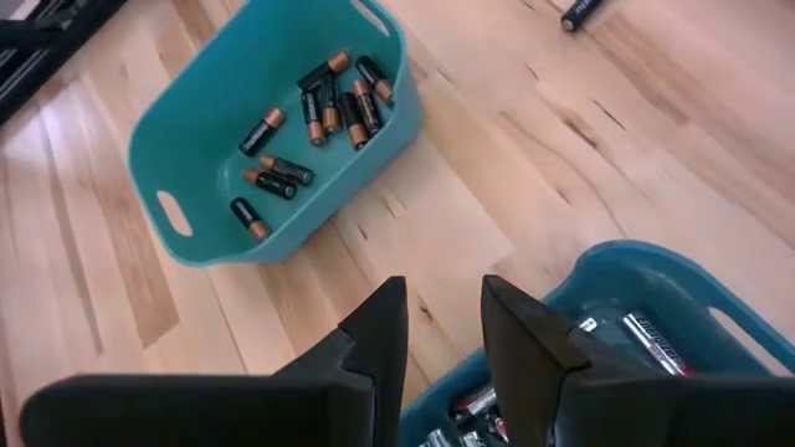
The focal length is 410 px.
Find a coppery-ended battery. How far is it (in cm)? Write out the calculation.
Pixel: (266, 128)
Opposite edges: (243, 153), (282, 110)
Apparent size = √((282 - 243)² + (153 - 110)²) = 58 px
Actual size ≈ 5.0 cm
Depth = focal length · actual size / apparent size = 410 · 5.0 / 58 = 35.3 cm
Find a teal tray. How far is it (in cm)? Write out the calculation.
Pixel: (282, 35)
Opposite edges: (202, 52), (344, 202)
Apparent size = √((344 - 202)² + (202 - 52)²) = 207 px
Actual size ≈ 15.4 cm
Depth = focal length · actual size / apparent size = 410 · 15.4 / 207 = 30.5 cm
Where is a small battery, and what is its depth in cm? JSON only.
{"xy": [636, 322], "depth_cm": 21.6}
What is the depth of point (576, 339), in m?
0.07
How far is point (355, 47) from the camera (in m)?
0.33
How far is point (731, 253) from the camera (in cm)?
22.0
